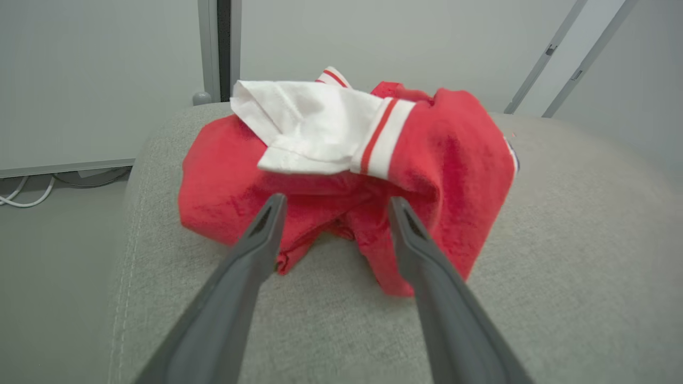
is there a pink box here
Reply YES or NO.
NO
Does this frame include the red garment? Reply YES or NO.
YES
